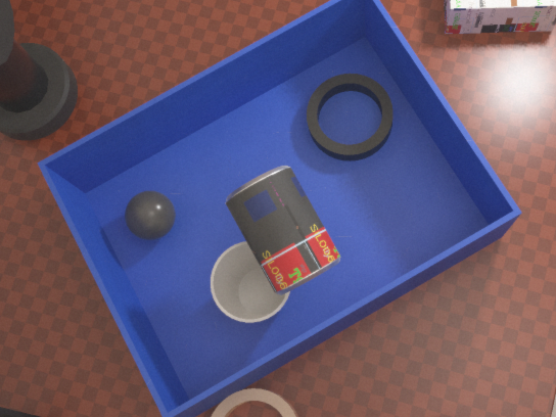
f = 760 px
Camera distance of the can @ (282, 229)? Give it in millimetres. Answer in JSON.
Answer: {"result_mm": 719}
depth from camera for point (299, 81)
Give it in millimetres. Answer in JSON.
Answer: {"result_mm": 927}
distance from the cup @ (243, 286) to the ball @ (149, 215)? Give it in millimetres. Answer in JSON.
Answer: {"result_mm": 132}
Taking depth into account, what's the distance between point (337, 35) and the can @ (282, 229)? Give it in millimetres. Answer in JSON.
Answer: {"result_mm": 287}
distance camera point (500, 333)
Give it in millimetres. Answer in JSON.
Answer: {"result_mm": 830}
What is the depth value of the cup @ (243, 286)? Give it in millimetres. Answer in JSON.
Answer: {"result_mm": 870}
